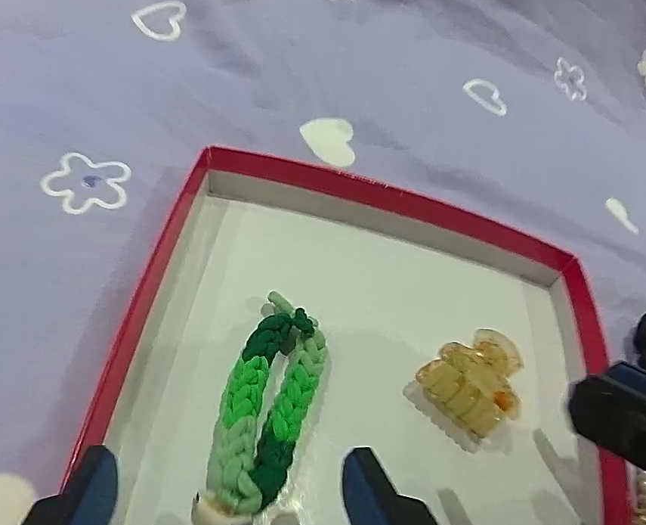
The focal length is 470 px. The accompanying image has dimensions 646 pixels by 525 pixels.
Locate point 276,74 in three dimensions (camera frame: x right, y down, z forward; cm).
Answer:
(-2.5, -12.2, 28.5)

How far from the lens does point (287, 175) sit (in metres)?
0.224

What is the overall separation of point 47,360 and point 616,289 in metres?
0.330

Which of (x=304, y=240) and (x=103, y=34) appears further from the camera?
(x=103, y=34)

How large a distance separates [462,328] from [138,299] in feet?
0.485

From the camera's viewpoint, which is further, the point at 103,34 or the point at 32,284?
the point at 103,34

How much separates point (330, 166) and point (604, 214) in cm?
22.1

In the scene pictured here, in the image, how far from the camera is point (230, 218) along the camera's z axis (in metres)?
0.220

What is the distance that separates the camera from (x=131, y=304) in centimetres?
14.8

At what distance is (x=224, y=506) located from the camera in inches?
5.10

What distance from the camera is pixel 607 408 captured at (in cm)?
11.7

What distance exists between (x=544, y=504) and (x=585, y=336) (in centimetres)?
9.0

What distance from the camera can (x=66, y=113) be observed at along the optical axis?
219 mm

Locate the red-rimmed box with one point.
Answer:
(131, 340)

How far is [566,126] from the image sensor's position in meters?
0.358

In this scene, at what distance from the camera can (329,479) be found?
0.154m

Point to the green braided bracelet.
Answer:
(270, 412)

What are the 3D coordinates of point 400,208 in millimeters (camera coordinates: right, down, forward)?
(40, -28, 234)

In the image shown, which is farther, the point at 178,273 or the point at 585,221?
the point at 585,221
